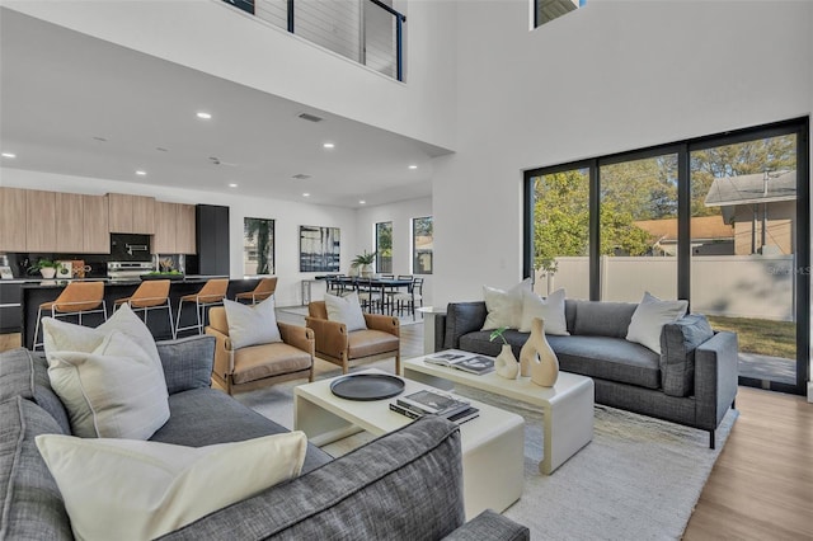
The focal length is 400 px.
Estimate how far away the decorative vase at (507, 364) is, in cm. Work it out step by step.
Edge pixels: (506, 344), (507, 379)
Actual size ≈ 21.4 cm
Size in the image = √((507 − 506)² + (379 − 344)²) = 35 px
Depth = focal length × actual size ÷ size in the image = 400 × 21.4 ÷ 35 = 244.6 cm
